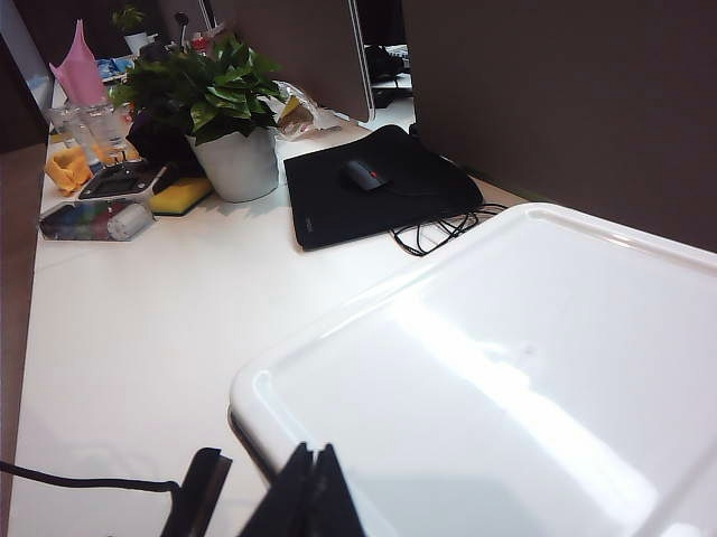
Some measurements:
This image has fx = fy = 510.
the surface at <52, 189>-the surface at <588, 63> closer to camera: surface at <588, 63>
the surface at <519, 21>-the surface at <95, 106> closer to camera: surface at <519, 21>
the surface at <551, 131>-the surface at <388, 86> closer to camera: surface at <551, 131>
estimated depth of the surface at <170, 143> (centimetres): 100.4
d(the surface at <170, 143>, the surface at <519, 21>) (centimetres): 68.4
